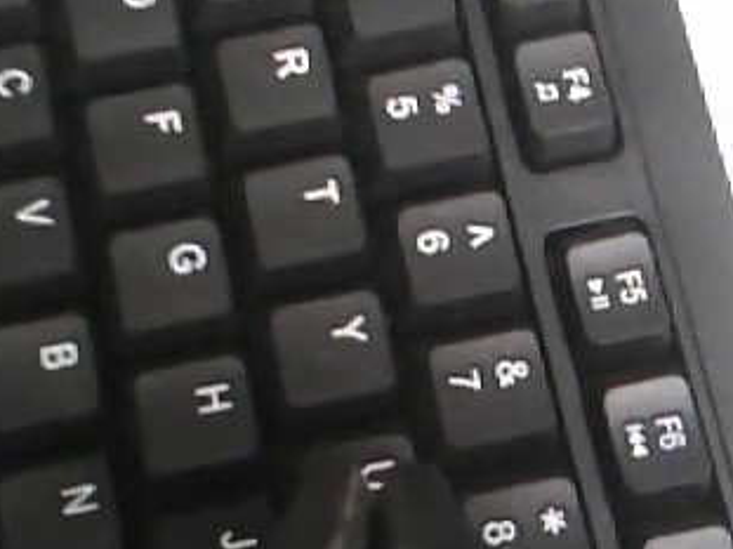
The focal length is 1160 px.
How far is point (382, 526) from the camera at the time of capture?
0.100m

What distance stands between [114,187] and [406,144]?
0.039 meters

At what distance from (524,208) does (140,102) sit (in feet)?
0.177

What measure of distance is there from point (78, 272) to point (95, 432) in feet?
0.070

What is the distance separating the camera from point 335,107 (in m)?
0.158

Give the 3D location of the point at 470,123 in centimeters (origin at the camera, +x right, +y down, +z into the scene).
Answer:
(1.4, -2.0, 15.7)

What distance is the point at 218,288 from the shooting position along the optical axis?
152 millimetres

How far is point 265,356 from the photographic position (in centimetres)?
15.1

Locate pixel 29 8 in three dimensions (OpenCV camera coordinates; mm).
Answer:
(-46, -37, 161)

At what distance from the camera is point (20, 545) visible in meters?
0.145

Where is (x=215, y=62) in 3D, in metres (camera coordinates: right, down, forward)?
(-0.021, -0.029, 0.159)

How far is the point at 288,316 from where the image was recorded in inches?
5.94

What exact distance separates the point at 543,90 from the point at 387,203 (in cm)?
2.6

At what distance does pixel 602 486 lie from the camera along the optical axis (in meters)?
0.148

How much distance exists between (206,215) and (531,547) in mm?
61

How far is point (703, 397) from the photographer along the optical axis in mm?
151

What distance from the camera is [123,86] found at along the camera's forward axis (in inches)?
6.30
